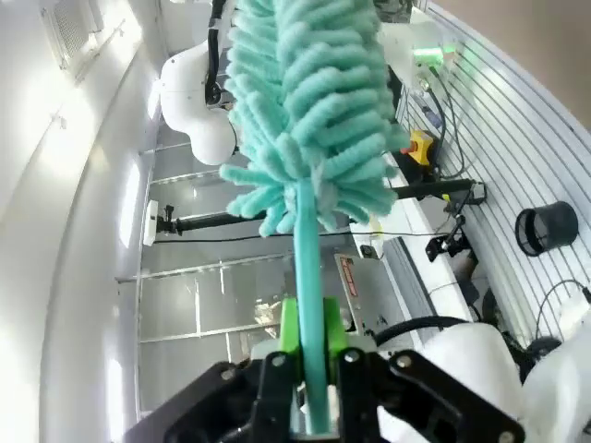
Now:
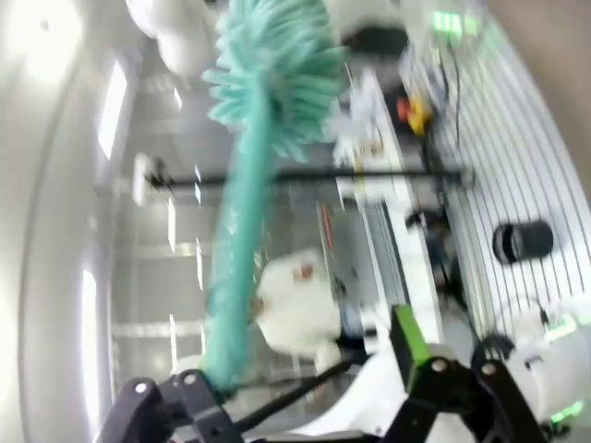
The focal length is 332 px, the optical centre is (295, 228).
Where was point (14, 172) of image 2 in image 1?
[33, 255]
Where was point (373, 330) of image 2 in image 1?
hidden
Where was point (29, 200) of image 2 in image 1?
[49, 285]
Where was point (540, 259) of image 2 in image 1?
[570, 244]
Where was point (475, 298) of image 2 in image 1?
[512, 312]
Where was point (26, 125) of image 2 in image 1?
[43, 211]
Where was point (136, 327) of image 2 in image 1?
hidden
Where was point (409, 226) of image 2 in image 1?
[432, 256]
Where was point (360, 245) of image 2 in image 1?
[387, 293]
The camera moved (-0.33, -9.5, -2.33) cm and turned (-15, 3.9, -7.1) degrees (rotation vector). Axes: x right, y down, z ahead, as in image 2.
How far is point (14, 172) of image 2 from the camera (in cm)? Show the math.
Match in image 1: (33, 255)
Lens distortion: too large to triangulate
Depth: about 139.6 cm
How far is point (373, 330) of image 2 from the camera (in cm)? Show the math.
Match in image 1: hidden, so can't triangulate
Depth: about 108.7 cm
